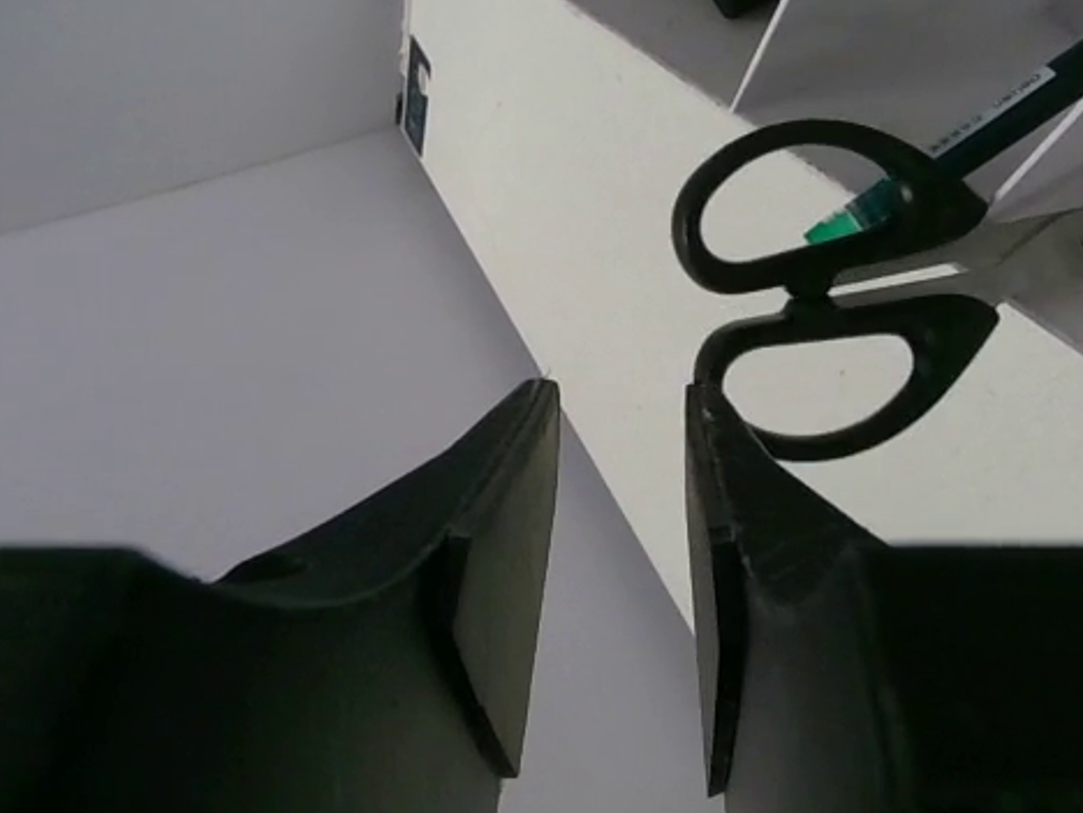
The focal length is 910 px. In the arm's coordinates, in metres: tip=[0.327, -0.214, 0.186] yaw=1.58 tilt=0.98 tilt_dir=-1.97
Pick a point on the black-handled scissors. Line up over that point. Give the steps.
Black-handled scissors: pixel (942, 316)
Going straight down, the gripper lands at: (826, 312)
Offset right in the image ≈ 0.012 m
Offset up in the image ≈ -0.001 m
Image right, in the arm's axes = (cos(yaw), sin(yaw)) = (cos(1.58), sin(1.58)) = (-0.009, 1.000)
Image up, in the arm's axes = (-sin(yaw), cos(yaw)) = (-1.000, -0.009)
Move = offset right × image right + offset up × image up = 0.012 × (-0.009, 1.000) + (-0.001) × (-1.000, -0.009) = (0.001, 0.012) m
New position = tip + move = (0.327, -0.214) + (0.001, 0.012) = (0.328, -0.202) m
Length of the move = √(0.001² + 0.012²) = 0.012 m
Lined up before the move (within 0.02 m)? 0.012 < 0.02, so yes
